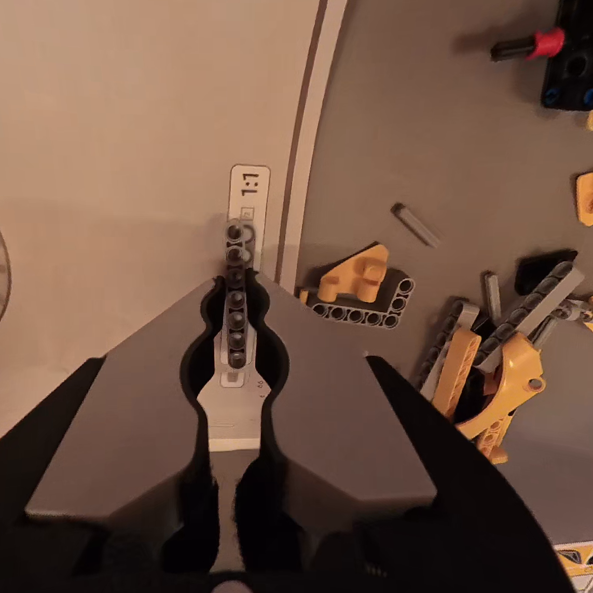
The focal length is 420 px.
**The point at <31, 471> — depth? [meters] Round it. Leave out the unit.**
0.06

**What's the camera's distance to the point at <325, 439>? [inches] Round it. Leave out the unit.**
3

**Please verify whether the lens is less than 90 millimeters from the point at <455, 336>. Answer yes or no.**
No.

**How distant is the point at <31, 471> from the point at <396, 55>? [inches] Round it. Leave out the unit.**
6

